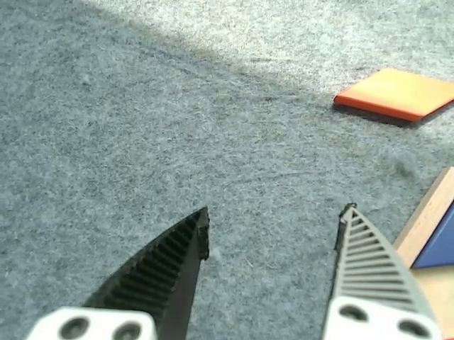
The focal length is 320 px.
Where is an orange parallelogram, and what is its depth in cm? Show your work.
Location: (397, 92)
Edges: (353, 84), (446, 105)
Span in the image = √((446 - 353)² + (105 - 84)²) = 95 px
Real span ≈ 5.2 cm
Depth = focal length · real span / span in the image = 320 · 5.2 / 95 = 17.5 cm
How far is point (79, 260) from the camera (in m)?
0.171
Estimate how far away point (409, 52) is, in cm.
19.5
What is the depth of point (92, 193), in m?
0.180
